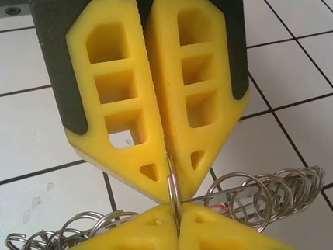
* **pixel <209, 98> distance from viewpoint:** 9.4 cm.
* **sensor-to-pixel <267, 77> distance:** 38.1 cm.
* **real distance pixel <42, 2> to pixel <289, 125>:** 32.4 cm.
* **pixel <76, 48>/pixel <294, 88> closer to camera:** Pixel <76, 48>.
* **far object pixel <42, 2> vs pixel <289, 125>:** Pixel <289, 125>.
